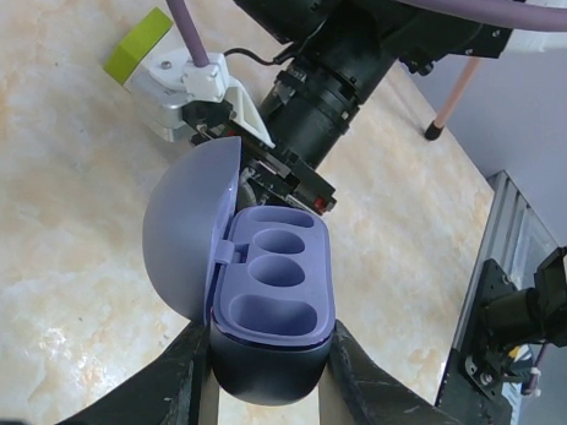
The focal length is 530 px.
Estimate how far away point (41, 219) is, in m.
0.34
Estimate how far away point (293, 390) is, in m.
0.11
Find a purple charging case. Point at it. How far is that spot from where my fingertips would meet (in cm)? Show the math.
Where the fingertips would meet: pixel (266, 332), depth: about 14.9 cm
Purple charging case: pixel (238, 268), depth: about 11.9 cm
Forward = object depth - fingertip depth = 11.9 - 14.9 = -3.0 cm
Right of the fingertips: about -0.6 cm
Down from the fingertips: about -1.8 cm
Straight-line distance = sqrt(forward^2 + right^2 + down^2) = sqrt((-3.0)^2 + (-0.6)^2 + (-1.8)^2) = 3.5 cm
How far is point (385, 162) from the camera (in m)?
0.64
